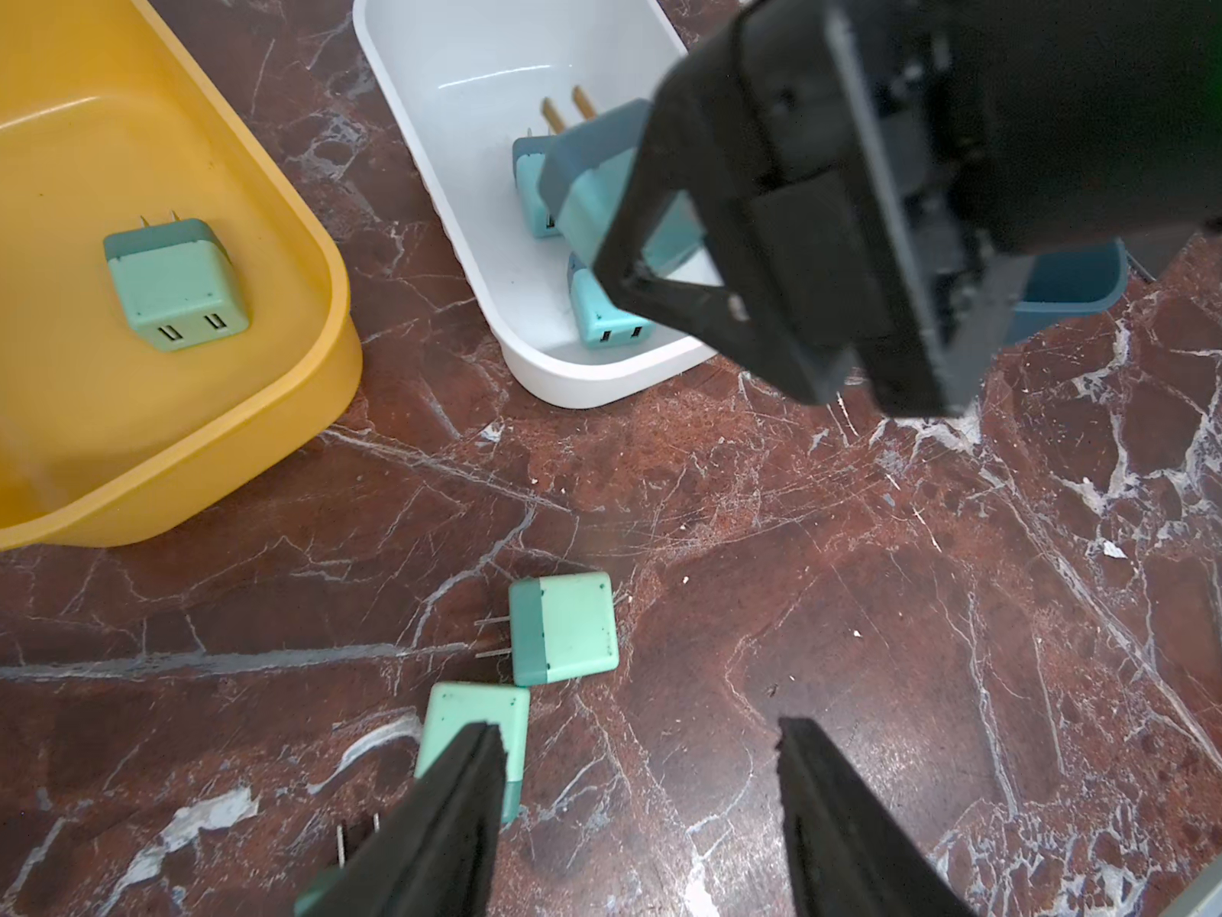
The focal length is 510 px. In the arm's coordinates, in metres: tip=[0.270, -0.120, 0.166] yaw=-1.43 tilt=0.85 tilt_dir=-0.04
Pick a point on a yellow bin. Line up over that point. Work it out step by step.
Yellow bin: at (79, 437)
Going straight down, the gripper lands at: (572, 695)
Gap right in the picture ≈ -0.222 m
Gap up in the picture ≈ 0.101 m
Picture right, in the arm's axes = (cos(yaw), sin(yaw)) = (cos(-1.43), sin(-1.43)) = (0.140, -0.990)
Picture up, in the arm's axes = (-sin(yaw), cos(yaw)) = (0.990, 0.140)
Move = gap right × picture right + gap up × picture up = -0.222 × (0.140, -0.990) + 0.101 × (0.990, 0.140) = (0.069, 0.234) m
New position = tip + move = (0.270, -0.120) + (0.069, 0.234) = (0.339, 0.114) m
Length of the move = √(0.069² + 0.234²) = 0.244 m
Already lined up (within 0.02 m)? 0.244 ≥ 0.02, so no
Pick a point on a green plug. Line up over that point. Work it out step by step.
Green plug: at (166, 262)
Going straight down, the gripper lands at: (572, 695)
Gap right in the picture ≈ -0.192 m
Gap up in the picture ≈ 0.172 m
Picture right, in the arm's axes = (cos(yaw), sin(yaw)) = (cos(-1.43), sin(-1.43)) = (0.140, -0.990)
Picture up, in the arm's axes = (-sin(yaw), cos(yaw)) = (0.990, 0.140)
Move = gap right × picture right + gap up × picture up = -0.192 × (0.140, -0.990) + 0.172 × (0.990, 0.140) = (0.143, 0.214) m
New position = tip + move = (0.270, -0.120) + (0.143, 0.214) = (0.413, 0.094) m
Length of the move = √(0.143² + 0.214²) = 0.257 m
Already lined up (within 0.02 m)? 0.257 ≥ 0.02, so no
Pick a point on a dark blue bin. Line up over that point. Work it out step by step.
Dark blue bin: at (1078, 281)
Going straight down, the gripper lands at: (572, 695)
Gap right in the picture ≈ 0.312 m
Gap up in the picture ≈ 0.228 m
Picture right, in the arm's axes = (cos(yaw), sin(yaw)) = (cos(-1.43), sin(-1.43)) = (0.140, -0.990)
Picture up, in the arm's axes = (-sin(yaw), cos(yaw)) = (0.990, 0.140)
Move = gap right × picture right + gap up × picture up = 0.312 × (0.140, -0.990) + 0.228 × (0.990, 0.140) = (0.269, -0.277) m
New position = tip + move = (0.270, -0.120) + (0.269, -0.277) = (0.539, -0.397) m
Length of the move = √(0.269² + (-0.277)²) = 0.386 m
Already lined up (within 0.02 m)? 0.386 ≥ 0.02, so no
